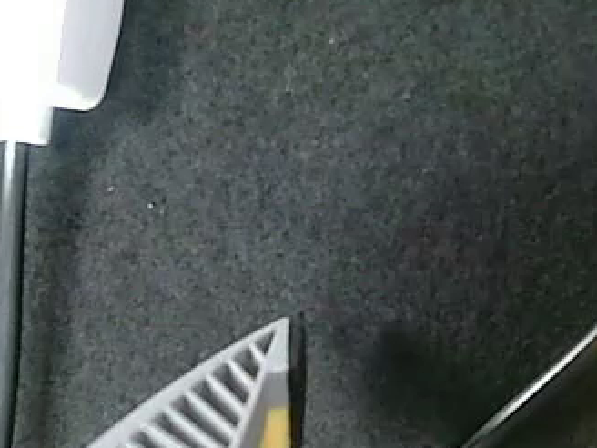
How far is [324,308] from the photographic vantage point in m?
0.140

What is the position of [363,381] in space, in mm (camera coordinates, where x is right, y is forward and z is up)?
(11, 137, -26)

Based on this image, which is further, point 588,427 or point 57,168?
point 57,168

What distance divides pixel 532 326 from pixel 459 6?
0.052 m

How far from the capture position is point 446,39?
13.2 centimetres

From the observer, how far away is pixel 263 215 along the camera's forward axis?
0.144 metres

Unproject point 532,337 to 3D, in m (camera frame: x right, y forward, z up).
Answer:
(0.036, 0.126, -0.018)

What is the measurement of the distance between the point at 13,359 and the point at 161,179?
47 mm

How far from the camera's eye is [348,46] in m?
0.138

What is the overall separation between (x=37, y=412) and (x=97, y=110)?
59 millimetres

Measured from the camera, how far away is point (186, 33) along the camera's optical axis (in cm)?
15.0

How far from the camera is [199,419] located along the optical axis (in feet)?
0.344

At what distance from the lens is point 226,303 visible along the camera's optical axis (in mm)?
147

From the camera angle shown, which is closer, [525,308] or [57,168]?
[525,308]

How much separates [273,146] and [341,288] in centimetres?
2.7

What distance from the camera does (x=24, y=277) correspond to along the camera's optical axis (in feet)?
0.537

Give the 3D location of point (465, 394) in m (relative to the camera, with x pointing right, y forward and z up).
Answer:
(0.026, 0.131, -0.027)

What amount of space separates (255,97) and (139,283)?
0.133 feet

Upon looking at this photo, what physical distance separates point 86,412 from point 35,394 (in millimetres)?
12

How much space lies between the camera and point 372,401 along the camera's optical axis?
0.448 ft
